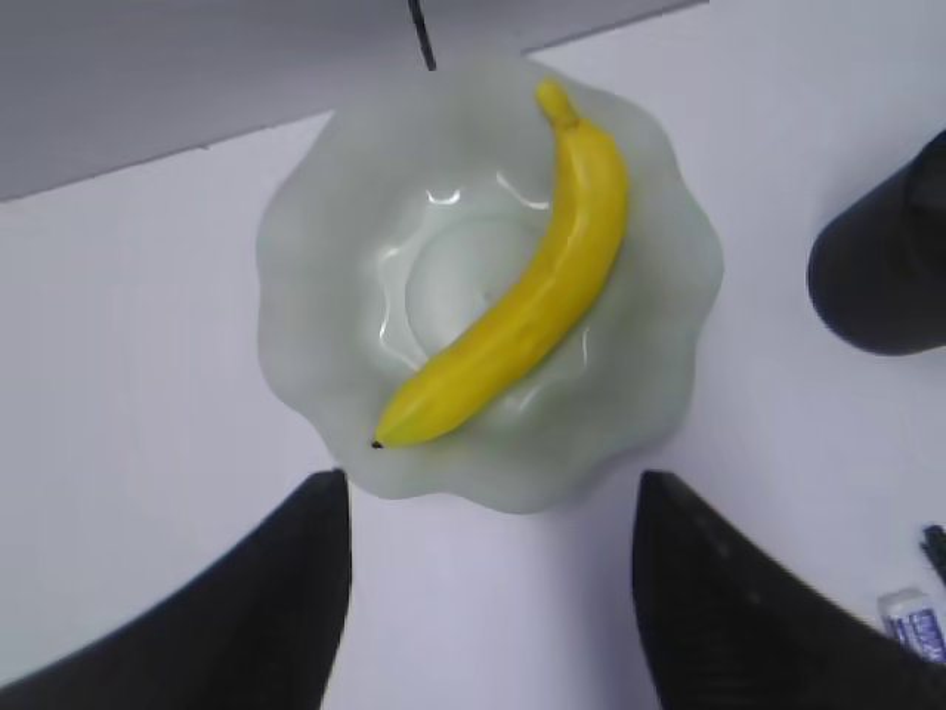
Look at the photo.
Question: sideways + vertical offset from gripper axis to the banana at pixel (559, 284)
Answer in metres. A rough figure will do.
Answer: 0.04 m right, then 0.03 m down

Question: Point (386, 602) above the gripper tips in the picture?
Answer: no

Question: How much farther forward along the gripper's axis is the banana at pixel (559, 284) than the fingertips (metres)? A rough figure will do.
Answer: about 0.22 m

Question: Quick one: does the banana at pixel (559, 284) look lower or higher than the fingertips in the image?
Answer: higher

